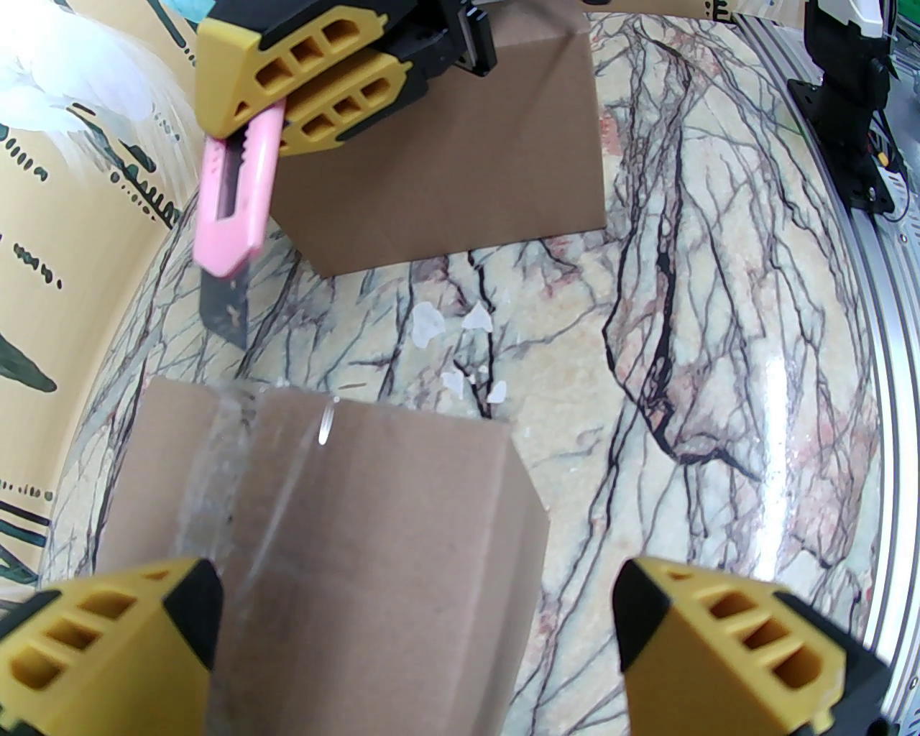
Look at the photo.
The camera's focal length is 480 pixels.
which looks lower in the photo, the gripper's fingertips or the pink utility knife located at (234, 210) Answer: the gripper's fingertips
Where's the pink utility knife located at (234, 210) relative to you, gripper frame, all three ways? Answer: 0.046 m to the left, 0.061 m up and 0.077 m forward
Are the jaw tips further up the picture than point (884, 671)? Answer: yes
